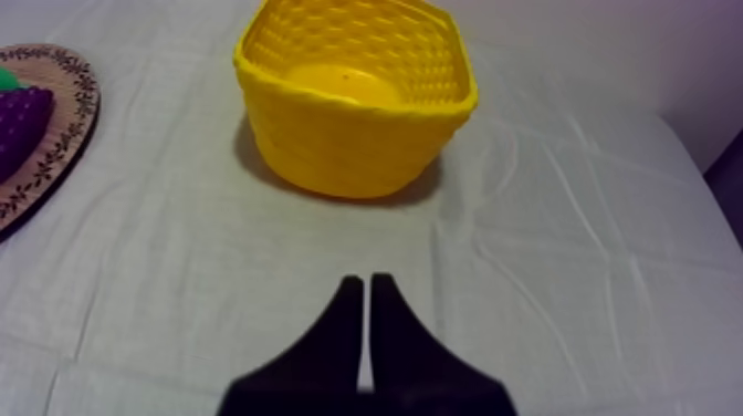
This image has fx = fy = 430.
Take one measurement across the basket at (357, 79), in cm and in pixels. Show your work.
Real size ≈ 16.3 cm
Edge pixels: (244, 99), (477, 99)
Apparent size = 477 - 244 = 233 px
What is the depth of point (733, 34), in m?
0.557
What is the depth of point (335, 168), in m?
0.308
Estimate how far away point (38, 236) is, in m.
0.238
